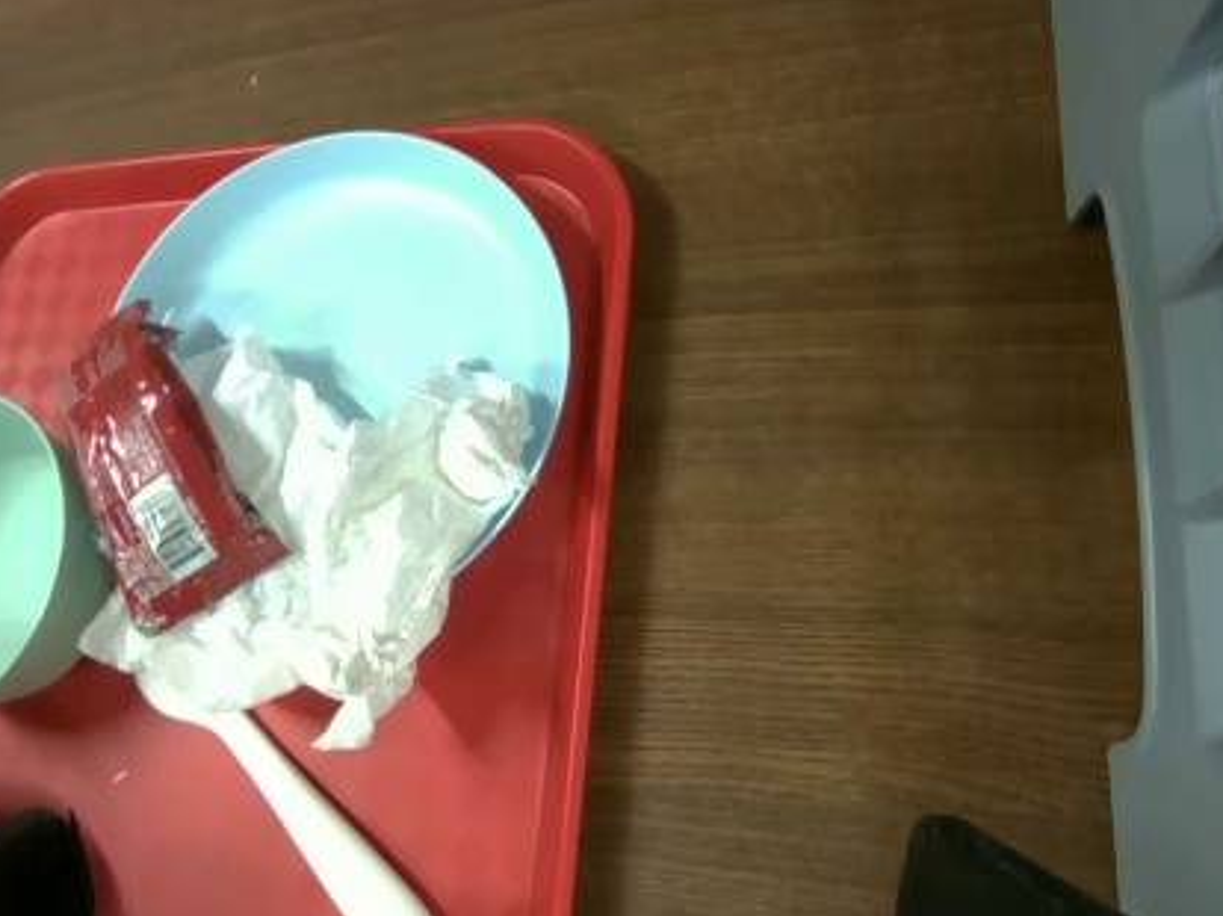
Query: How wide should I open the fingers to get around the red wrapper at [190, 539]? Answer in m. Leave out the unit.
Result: 0.047
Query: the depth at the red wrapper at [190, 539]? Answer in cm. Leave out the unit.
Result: 31.0
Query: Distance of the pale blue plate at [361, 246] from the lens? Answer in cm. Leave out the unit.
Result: 35.8
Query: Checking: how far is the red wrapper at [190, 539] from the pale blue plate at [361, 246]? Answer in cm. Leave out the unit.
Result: 12.7
